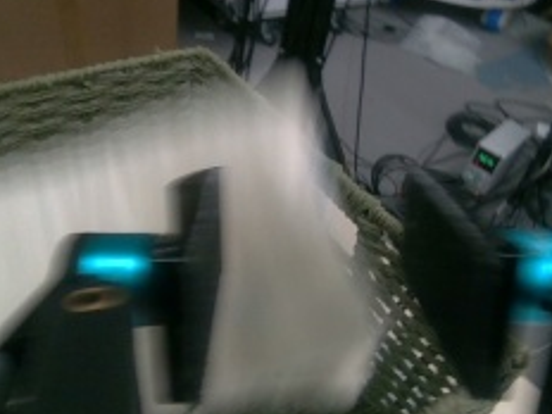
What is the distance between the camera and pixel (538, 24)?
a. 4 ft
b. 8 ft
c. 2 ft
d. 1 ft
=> b.
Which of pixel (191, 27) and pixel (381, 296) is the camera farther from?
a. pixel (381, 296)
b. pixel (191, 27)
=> b.
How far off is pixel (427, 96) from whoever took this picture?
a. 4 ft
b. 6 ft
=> b.
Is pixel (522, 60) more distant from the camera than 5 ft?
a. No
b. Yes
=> b.
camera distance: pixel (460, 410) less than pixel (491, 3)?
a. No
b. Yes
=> b.
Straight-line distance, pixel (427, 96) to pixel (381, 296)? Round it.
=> 6 ft.
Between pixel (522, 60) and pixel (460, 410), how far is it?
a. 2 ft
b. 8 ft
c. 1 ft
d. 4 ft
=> b.
